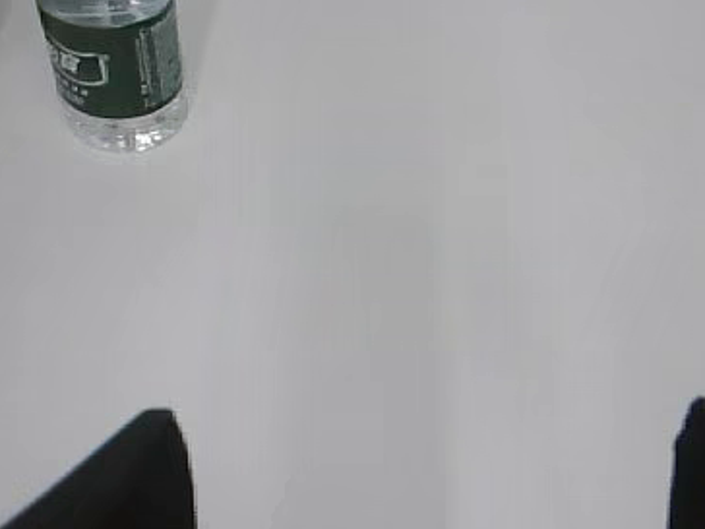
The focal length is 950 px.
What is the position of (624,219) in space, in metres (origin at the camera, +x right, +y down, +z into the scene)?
(0.133, -0.022, 0.455)

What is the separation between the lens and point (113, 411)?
38.2 centimetres

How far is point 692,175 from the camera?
0.48 metres

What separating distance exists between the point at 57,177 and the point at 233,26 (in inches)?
5.29

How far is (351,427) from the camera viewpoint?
0.38m

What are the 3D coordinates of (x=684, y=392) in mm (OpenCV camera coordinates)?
(143, 55, 396)

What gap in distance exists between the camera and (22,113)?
1.570 ft

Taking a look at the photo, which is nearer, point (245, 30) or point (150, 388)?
point (150, 388)

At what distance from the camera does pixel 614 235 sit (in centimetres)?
44.9

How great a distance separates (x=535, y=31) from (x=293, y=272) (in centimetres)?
22.0

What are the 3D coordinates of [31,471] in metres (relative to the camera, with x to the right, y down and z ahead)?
(-0.117, 0.077, 0.366)

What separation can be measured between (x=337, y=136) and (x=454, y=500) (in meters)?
0.20

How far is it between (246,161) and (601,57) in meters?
0.21

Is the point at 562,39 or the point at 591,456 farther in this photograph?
the point at 562,39

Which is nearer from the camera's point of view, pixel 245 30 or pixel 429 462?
pixel 429 462

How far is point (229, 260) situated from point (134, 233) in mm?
44

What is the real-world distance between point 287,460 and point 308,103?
199 mm

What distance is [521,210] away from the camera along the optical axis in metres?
0.46

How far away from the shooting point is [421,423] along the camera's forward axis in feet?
1.26

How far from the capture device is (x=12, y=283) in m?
0.42

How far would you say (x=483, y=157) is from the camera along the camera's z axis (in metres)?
0.48
